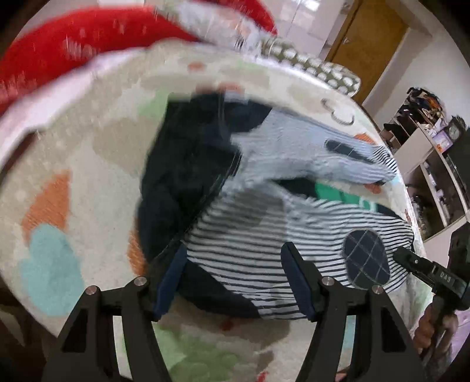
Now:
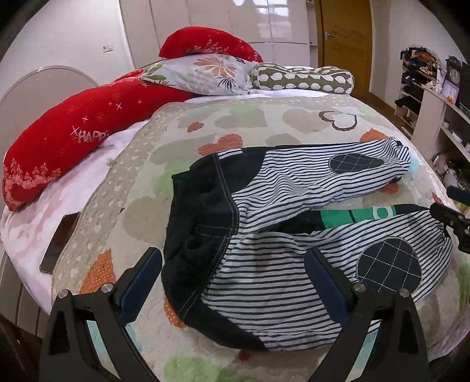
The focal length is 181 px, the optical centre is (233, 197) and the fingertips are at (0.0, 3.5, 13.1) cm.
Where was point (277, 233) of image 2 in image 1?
[277, 187]
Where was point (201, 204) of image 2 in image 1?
[199, 137]
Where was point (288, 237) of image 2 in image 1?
[286, 194]
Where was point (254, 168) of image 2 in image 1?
[256, 120]
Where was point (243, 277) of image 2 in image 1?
[233, 227]
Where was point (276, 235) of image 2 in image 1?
[275, 189]
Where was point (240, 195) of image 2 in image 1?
[240, 140]
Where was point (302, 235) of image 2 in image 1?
[300, 197]
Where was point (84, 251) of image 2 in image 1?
[37, 170]
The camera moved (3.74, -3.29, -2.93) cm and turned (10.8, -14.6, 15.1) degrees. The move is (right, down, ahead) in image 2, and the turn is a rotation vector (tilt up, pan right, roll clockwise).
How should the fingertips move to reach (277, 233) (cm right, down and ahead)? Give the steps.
Match in image 1: (277, 187)
Lens distortion: small
Corrected for the turn = (277, 187) rotated by (-10.8, 14.6, -15.1) degrees = (330, 203)
Disparity in x = 330 − 277 = 53 px
Pixels from centre = 330 − 233 = 97 px
Depth = (focal length × move right − pixels from centre × move ahead) ÷ disparity = (181 × 3.74 − 97 × (-2.93)) ÷ 53 = (676.94 − (-284.21)) ÷ 53 = 961.15 ÷ 53 = 18.1 cm
Right of the camera ≈ 4.6 cm
Down from the camera ≈ 3.7 cm
From the fingertips = (right, down, depth) − fingertips = (4.6, 3.7, 18.1) − (0.0, 3.5, 13.1) = (4.6, 0.2, 5.0) cm
Would the fingertips close on that exact spot? no
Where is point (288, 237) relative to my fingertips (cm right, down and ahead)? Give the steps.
Match in image 1: (286, 194)
Lens distortion: small
Corrected for the turn = (286, 194) rotated by (-10.8, 14.6, -15.1) degrees = (343, 208)
Disparity in x = 343 − 288 = 55 px
Pixels from centre = 343 − 233 = 110 px
Depth = (focal length × move right − pixels from centre × move ahead) ÷ disparity = (181 × 3.74 − 110 × (-2.93)) ÷ 55 = (676.94 − (-322.3)) ÷ 55 = 999.24 ÷ 55 = 18.2 cm
Right of the camera ≈ 5.8 cm
Down from the camera ≈ 4.2 cm
From the fingertips = (right, down, depth) − fingertips = (5.8, 4.2, 18.2) − (0.0, 3.5, 13.1) = (5.8, 0.7, 5.1) cm
Would the fingertips close on that exact spot? no
